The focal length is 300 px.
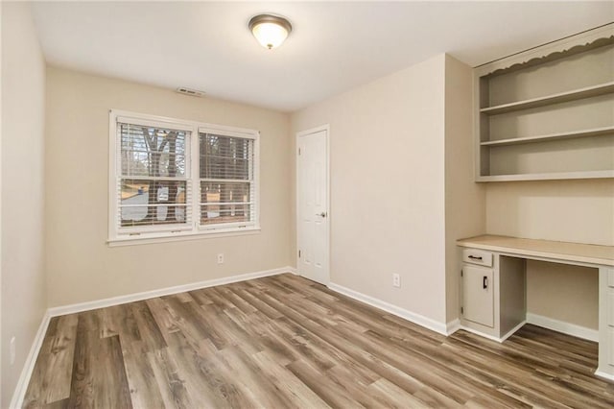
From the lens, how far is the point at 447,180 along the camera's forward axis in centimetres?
273

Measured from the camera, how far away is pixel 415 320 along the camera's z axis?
2.93 m

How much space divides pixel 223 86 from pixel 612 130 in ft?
12.1

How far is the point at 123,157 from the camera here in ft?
11.3

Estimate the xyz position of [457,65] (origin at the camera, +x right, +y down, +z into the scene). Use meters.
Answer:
(1.43, -1.32, 2.82)

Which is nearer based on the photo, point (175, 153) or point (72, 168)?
point (72, 168)

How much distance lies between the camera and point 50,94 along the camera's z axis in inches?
119

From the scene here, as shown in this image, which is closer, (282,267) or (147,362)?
(147,362)

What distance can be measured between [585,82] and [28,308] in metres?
4.80

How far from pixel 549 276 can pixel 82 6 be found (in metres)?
4.41

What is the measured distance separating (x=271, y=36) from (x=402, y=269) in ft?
8.06

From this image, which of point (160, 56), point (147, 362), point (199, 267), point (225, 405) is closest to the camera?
point (225, 405)

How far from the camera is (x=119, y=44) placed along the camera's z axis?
2.57m

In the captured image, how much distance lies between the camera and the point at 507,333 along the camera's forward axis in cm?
265

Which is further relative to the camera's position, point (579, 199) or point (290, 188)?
point (290, 188)

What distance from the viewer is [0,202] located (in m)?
1.48

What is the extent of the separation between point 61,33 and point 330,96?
276cm

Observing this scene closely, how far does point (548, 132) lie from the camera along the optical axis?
2.77 m

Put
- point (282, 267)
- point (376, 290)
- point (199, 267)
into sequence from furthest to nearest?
point (282, 267)
point (199, 267)
point (376, 290)

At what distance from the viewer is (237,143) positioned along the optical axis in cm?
436

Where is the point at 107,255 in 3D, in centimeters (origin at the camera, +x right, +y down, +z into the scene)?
(-225, 58, 335)

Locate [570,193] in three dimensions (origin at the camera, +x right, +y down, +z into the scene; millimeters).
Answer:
(2361, -99, 2658)

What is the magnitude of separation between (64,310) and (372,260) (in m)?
3.34
